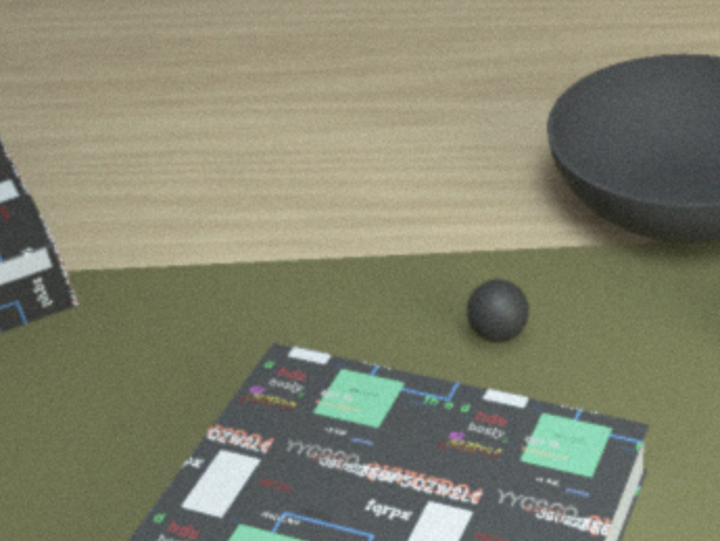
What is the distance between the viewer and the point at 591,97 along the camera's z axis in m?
0.663

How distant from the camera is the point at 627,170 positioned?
26.02 inches

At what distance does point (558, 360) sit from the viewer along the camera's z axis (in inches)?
22.01

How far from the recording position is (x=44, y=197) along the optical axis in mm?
711

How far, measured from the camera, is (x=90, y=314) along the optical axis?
625 millimetres

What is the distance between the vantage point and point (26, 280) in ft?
2.007

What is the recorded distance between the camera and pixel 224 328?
604mm

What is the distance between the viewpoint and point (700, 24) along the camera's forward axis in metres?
0.786
